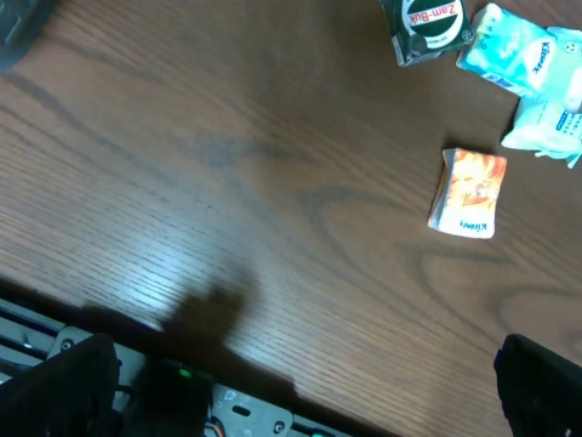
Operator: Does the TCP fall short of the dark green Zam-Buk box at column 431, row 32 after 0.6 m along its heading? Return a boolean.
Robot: False
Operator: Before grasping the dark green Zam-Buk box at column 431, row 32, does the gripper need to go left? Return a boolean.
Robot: False
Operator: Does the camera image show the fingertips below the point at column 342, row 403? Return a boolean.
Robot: False
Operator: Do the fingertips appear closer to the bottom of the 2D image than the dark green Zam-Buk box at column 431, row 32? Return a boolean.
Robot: True
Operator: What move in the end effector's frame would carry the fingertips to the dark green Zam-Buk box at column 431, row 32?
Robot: 0.107 m to the right; 0.069 m up; 0.294 m forward
